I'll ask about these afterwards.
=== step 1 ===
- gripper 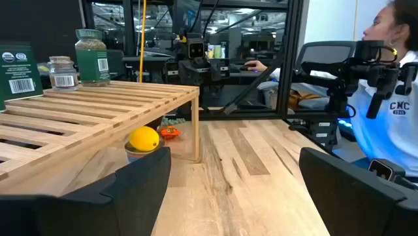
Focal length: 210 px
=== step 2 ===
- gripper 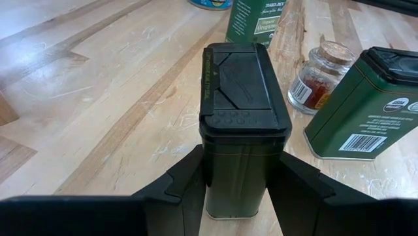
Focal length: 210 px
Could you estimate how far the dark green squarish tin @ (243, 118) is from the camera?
70 mm
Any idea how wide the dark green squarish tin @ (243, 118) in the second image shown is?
30 mm
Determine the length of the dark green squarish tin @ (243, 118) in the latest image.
90 mm
